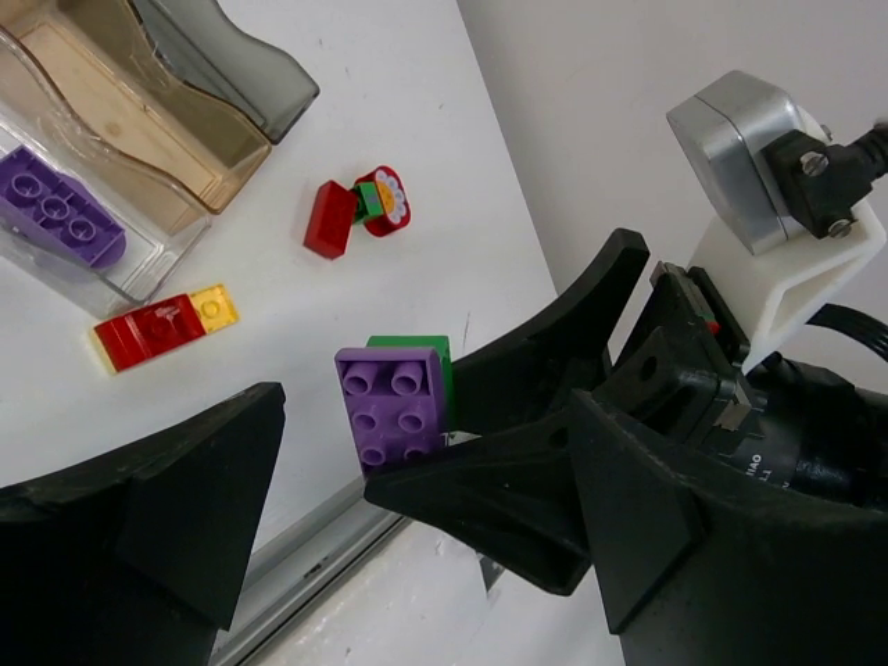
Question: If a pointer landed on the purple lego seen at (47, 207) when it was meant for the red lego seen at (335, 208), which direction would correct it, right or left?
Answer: Right.

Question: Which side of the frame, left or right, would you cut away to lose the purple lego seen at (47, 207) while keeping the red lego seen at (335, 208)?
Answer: Left.

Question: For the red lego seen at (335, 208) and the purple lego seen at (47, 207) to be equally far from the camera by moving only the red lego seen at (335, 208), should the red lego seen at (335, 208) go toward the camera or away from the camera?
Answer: Toward the camera.

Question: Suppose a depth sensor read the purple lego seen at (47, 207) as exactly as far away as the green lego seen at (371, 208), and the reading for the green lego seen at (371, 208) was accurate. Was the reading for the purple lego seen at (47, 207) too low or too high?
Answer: Too high.

